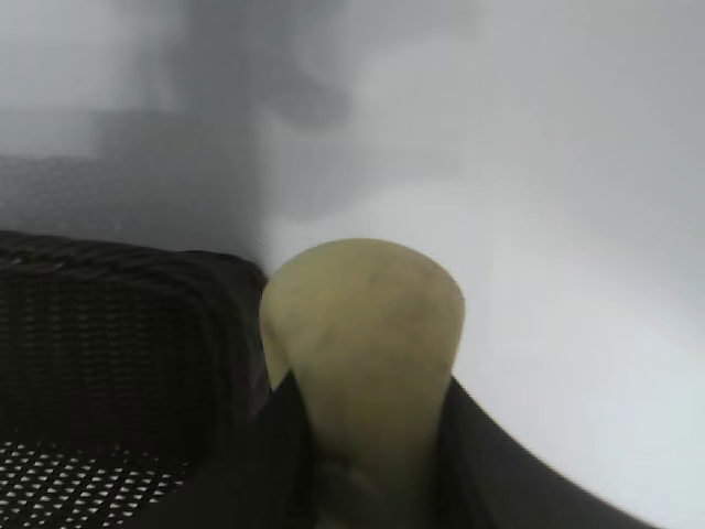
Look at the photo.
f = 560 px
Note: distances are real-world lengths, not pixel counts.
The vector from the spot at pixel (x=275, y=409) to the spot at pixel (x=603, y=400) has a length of twenty-five centimetres.
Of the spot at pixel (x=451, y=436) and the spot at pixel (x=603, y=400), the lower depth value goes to the spot at pixel (x=451, y=436).
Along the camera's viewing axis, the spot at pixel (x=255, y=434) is nine centimetres out.
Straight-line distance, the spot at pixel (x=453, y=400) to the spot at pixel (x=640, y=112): twenty-three centimetres.
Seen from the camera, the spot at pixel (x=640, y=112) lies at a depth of twenty-seven centimetres.
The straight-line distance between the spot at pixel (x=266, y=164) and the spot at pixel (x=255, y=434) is twenty-three centimetres.
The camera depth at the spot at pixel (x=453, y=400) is ten centimetres.
